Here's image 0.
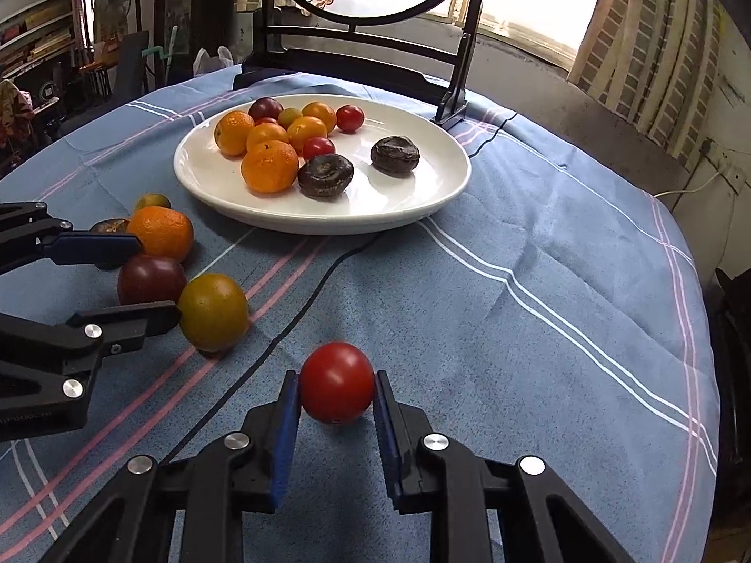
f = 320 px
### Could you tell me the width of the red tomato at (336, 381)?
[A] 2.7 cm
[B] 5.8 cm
A

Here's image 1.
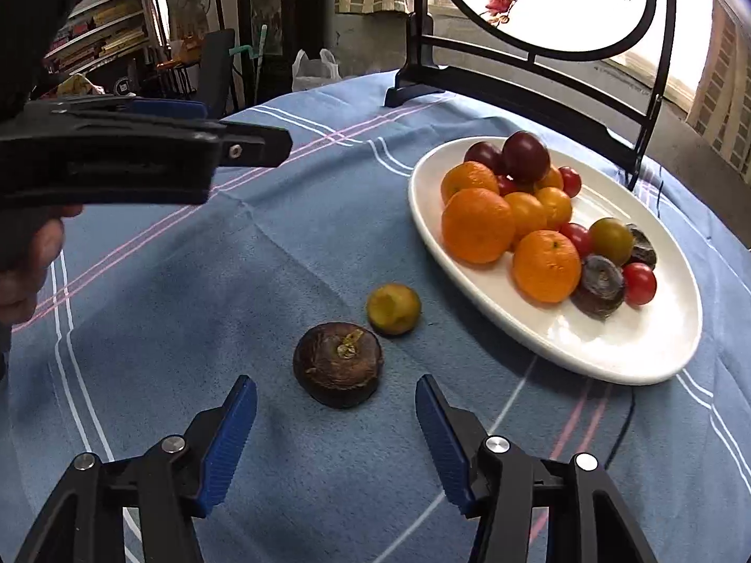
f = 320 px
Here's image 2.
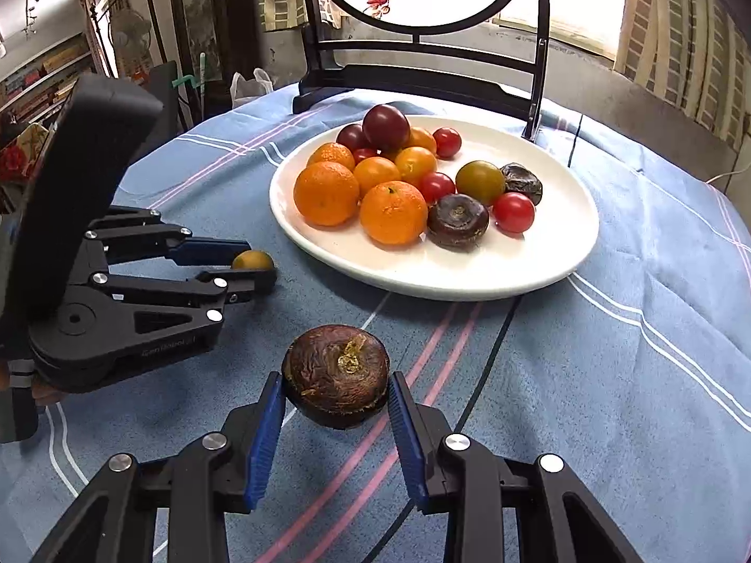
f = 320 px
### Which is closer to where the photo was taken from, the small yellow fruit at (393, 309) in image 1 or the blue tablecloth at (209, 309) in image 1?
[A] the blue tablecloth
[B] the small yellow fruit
B

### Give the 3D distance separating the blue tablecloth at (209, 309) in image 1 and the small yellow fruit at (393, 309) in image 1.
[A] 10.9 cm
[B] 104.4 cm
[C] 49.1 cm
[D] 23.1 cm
A

